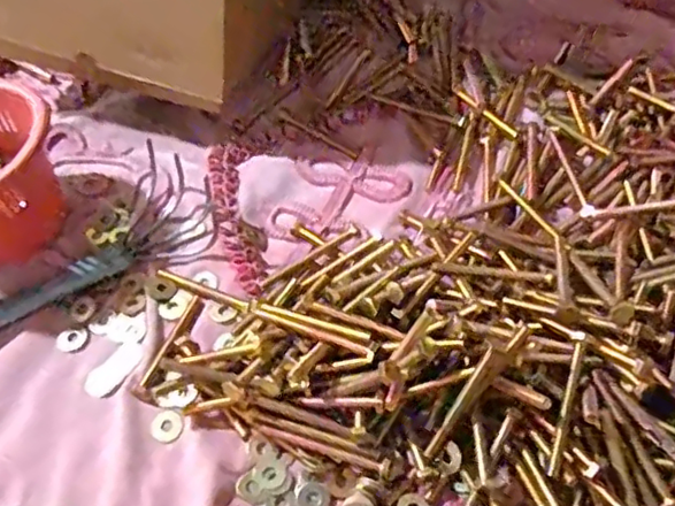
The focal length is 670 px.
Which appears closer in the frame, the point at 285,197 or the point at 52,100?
the point at 285,197

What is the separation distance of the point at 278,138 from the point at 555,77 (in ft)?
1.08

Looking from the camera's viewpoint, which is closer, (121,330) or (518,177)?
(121,330)

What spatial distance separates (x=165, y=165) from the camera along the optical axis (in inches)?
28.18

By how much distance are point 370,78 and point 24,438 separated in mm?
527

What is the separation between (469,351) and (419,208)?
200 mm

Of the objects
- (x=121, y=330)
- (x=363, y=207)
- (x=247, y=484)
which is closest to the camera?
(x=247, y=484)

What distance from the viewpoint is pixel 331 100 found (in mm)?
780

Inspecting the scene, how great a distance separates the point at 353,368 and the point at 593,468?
0.611 ft

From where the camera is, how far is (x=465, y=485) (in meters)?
0.50

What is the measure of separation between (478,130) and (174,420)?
42.9 cm

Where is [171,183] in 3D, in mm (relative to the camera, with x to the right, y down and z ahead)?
(-173, -72, 702)

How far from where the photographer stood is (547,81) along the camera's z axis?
78.5 centimetres

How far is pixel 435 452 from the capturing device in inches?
19.92

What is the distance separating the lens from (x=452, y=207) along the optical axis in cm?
67.5

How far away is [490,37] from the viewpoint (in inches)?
32.69

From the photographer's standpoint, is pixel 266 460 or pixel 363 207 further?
pixel 363 207

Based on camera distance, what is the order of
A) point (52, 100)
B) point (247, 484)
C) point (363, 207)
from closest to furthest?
point (247, 484), point (363, 207), point (52, 100)

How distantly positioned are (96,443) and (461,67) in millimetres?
568

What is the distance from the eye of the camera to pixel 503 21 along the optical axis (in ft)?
2.79

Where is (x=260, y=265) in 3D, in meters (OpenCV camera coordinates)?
(-0.073, 0.012, 0.636)

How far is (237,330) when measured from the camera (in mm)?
589

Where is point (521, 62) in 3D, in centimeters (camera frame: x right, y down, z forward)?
(21.5, -22.2, 79.8)
